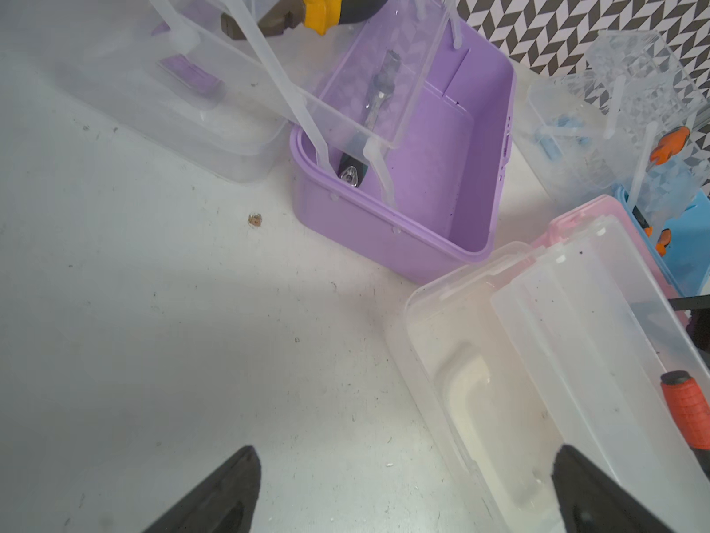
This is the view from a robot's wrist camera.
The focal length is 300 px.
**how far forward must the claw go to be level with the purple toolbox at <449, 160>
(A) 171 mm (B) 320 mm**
B

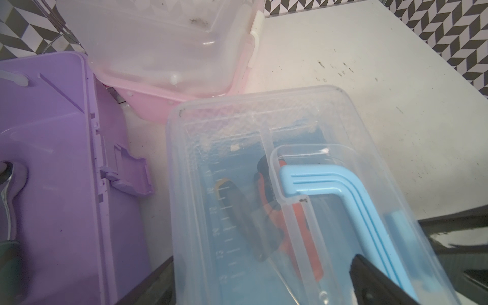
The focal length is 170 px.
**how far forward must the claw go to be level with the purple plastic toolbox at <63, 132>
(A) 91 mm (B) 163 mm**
B

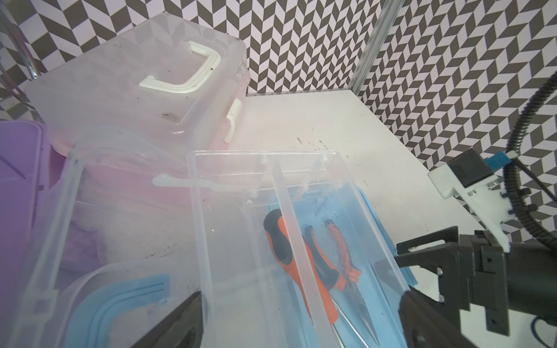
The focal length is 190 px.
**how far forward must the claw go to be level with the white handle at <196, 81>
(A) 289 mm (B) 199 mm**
B

